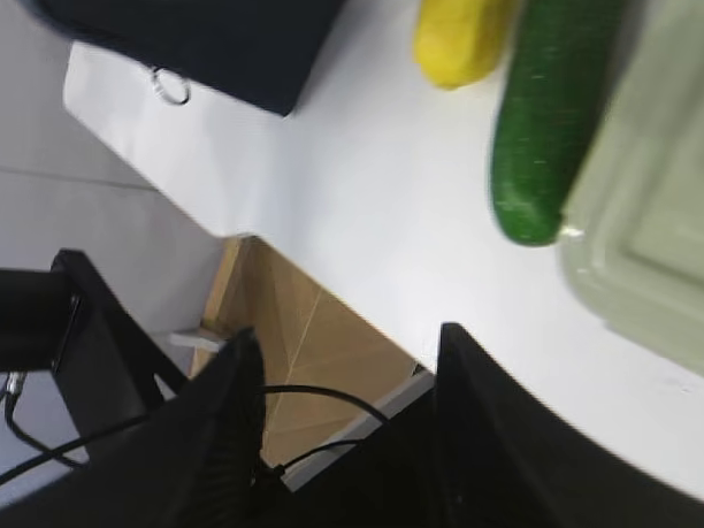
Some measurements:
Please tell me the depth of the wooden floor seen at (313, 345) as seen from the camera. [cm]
152 cm.
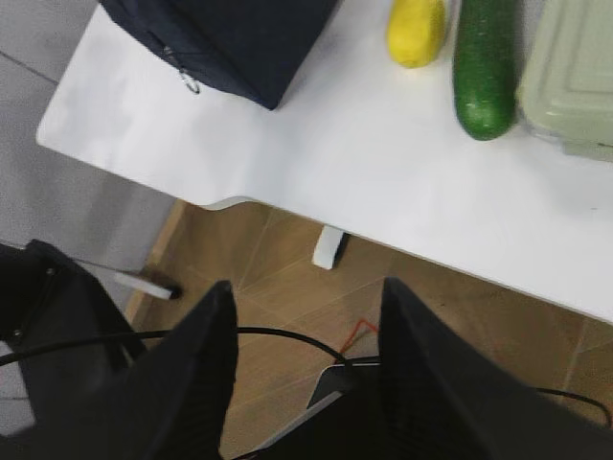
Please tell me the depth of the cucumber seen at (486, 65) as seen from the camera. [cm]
33 cm.
